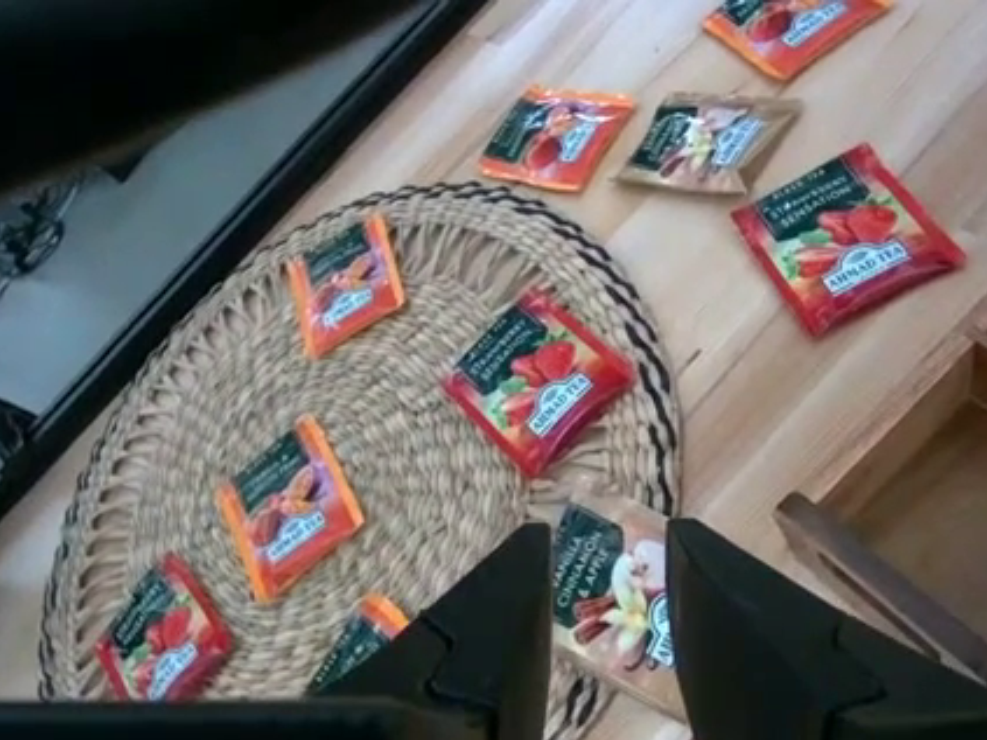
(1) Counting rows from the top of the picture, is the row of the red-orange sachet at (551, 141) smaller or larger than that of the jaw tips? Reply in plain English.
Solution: The row number is smaller for the red-orange sachet at (551, 141).
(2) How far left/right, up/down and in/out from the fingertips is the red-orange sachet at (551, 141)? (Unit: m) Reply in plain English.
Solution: About 0.007 m to the left, 0.062 m up and 0.340 m forward.
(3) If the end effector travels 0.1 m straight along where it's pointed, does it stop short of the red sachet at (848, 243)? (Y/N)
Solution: Y
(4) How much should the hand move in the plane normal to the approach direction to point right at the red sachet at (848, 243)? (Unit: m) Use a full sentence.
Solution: It's 0.113 m to the right and 0.021 m up in the gripper's frame.
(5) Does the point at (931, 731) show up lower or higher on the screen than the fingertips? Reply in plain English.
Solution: The point at (931, 731) is lower in the photo.
